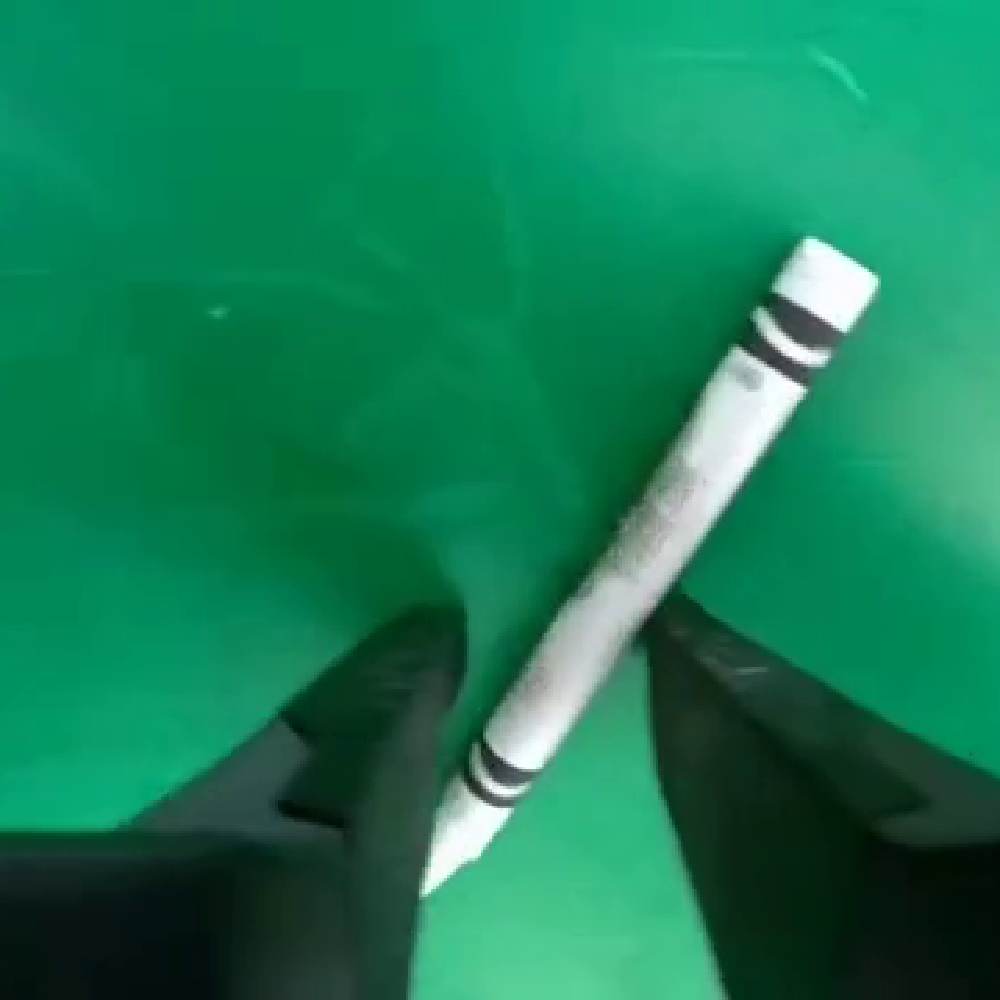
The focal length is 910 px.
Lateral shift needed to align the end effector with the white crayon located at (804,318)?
2.1 centimeters to the right
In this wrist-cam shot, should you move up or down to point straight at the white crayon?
up
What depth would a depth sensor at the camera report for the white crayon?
approximately 8.7 centimeters
